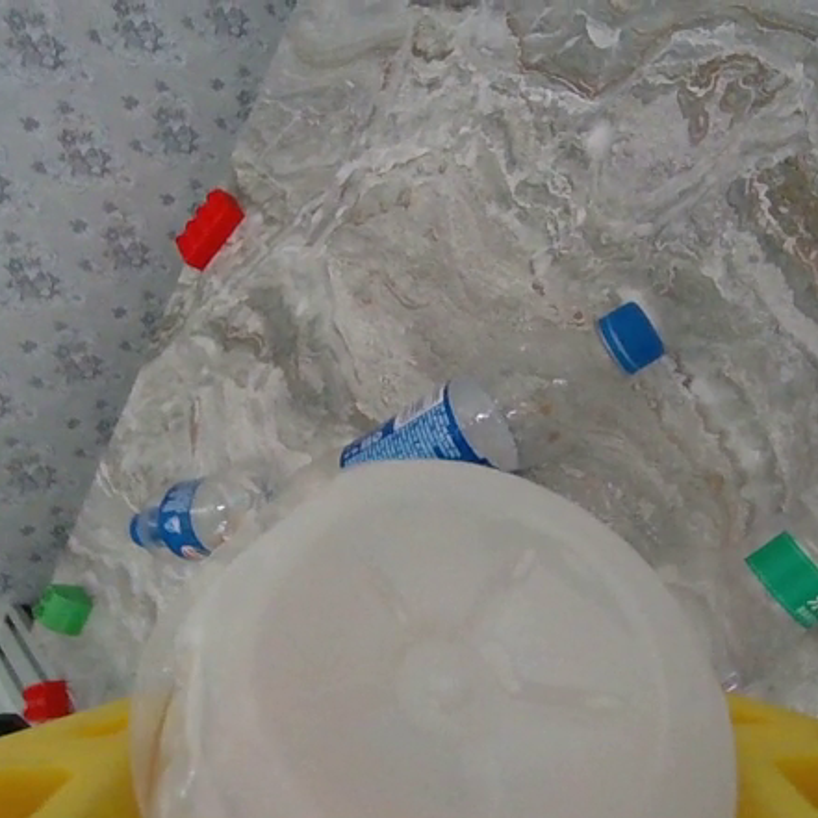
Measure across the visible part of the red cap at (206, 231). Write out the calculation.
True span ~ 6.7 cm
Endpoints: (185, 260), (232, 197)
Apparent span = sqrt((232 - 185)**2 + (260 - 197)**2) = 79 px
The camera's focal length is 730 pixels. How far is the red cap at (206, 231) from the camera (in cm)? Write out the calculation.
Distance = focal length * true span / apparent span = 730 * 6.7 / 79 = 61.9 cm
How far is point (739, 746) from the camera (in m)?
0.07
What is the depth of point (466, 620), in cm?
7.4
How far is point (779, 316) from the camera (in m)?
0.33
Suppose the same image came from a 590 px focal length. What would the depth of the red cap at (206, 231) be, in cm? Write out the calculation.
Distance = focal length * true span / apparent span = 590 * 6.7 / 79 = 50.0 cm
